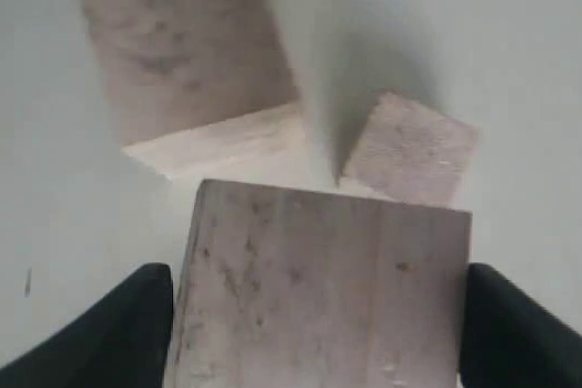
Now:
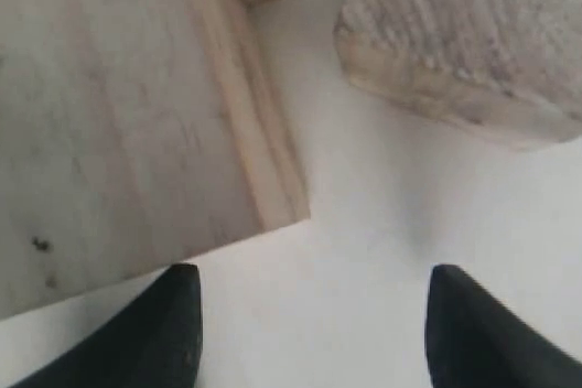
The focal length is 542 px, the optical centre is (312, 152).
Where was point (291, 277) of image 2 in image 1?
hidden
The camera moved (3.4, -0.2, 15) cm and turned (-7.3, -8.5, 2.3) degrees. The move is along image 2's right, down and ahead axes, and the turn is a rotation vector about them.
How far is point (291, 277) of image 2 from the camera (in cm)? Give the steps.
Same point in image 1: hidden, so can't triangulate
Depth ≈ 14.2 cm
